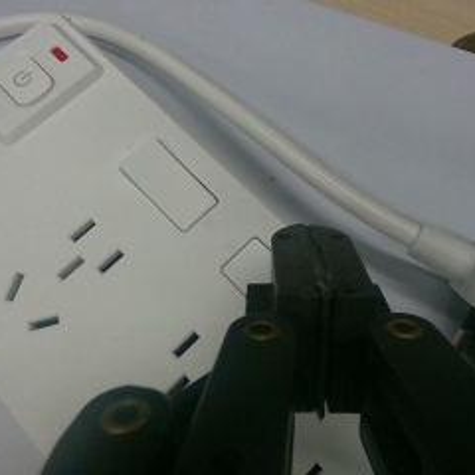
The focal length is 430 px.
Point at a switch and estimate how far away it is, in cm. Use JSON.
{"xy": [22, 78], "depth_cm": 13.3}
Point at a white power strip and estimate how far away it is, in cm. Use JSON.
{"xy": [76, 234], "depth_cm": 12.0}
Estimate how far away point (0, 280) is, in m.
0.12
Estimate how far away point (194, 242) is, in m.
0.12
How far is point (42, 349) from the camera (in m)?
0.11
